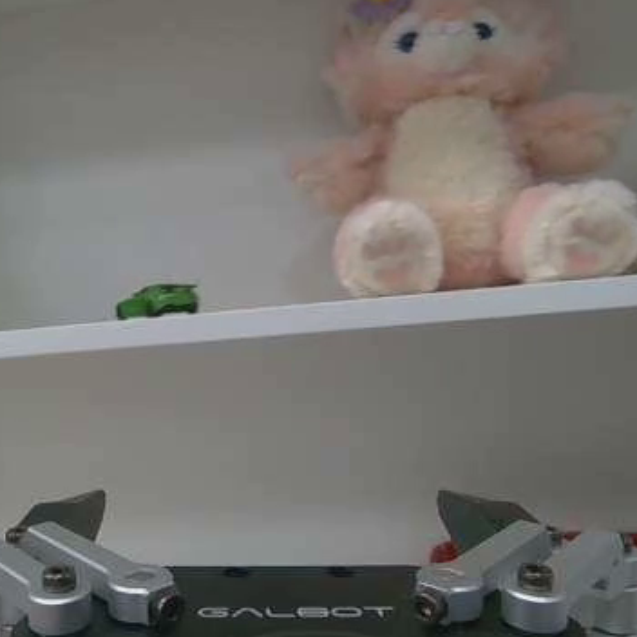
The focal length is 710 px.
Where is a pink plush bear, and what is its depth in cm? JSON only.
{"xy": [444, 190], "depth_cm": 51.4}
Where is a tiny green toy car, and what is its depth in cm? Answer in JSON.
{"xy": [163, 299], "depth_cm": 51.0}
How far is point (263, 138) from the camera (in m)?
0.68
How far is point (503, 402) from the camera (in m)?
0.65
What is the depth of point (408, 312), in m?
0.43
